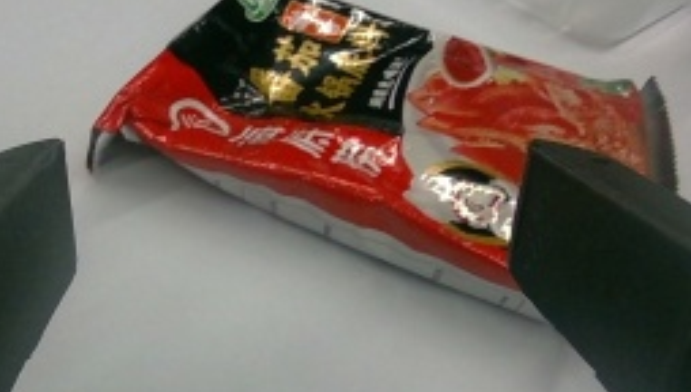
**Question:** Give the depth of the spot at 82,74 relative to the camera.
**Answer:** 26.1 cm

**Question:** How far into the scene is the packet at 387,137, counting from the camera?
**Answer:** 22.4 cm

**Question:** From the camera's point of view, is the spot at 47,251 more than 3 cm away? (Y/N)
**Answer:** Y

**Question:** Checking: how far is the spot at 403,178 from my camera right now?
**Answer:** 20.8 cm

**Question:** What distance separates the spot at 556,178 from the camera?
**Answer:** 9.8 cm

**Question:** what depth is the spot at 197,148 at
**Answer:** 20.3 cm

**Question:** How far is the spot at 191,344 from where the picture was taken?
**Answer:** 17.7 cm

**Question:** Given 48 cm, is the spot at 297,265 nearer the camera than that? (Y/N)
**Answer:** Y

